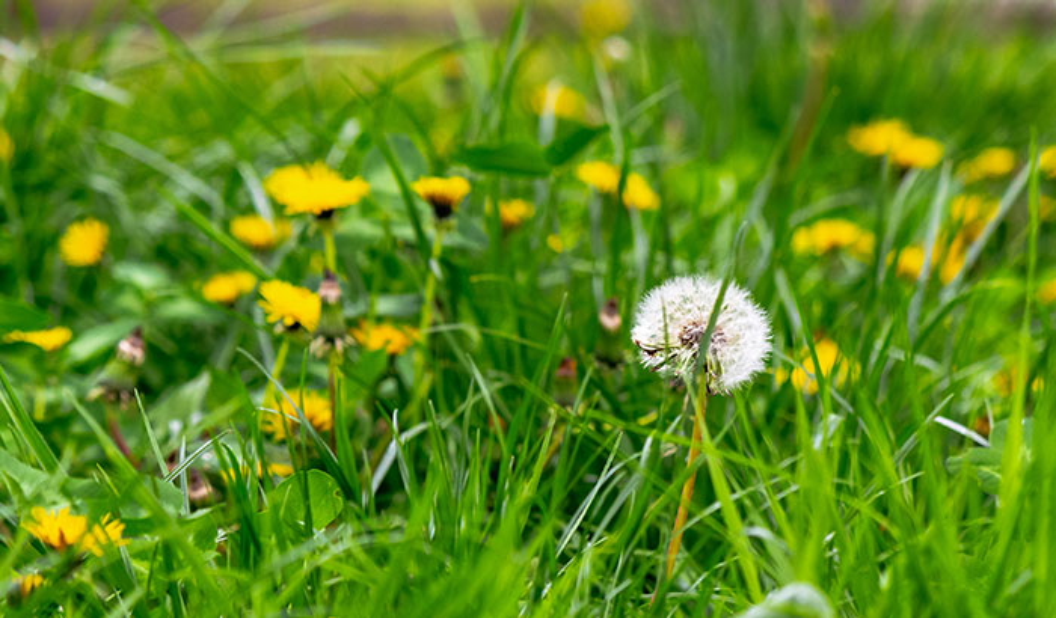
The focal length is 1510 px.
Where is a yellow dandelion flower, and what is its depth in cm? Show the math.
Pixel: (314, 189)
Edge pixels: (264, 186), (368, 192)
Size in the image = sqrt((368 - 264)^2 + (192 - 186)^2) = 104 px
Actual size ≈ 3.9 cm
Depth = focal length * actual size / size in the image = 1510 * 3.9 / 104 = 56.6 cm
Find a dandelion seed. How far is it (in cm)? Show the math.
Pixel: (688, 326)
Edge pixels: (637, 314), (768, 350)
Size in the image = sqrt((768 - 637)^2 + (350 - 314)^2) = 136 px
Actual size ≈ 4.2 cm
Depth = focal length * actual size / size in the image = 1510 * 4.2 / 136 = 46.6 cm
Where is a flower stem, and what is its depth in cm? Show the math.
Pixel: (690, 481)
Edge pixels: (669, 578), (706, 380)
Size in the image = sqrt((706 - 669)^2 + (578 - 380)^2) = 201 px
Actual size ≈ 6.1 cm
Depth = focal length * actual size / size in the image = 1510 * 6.1 / 201 = 45.8 cm
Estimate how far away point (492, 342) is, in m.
0.597
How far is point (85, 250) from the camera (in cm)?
67.5
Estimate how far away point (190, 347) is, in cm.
67.6
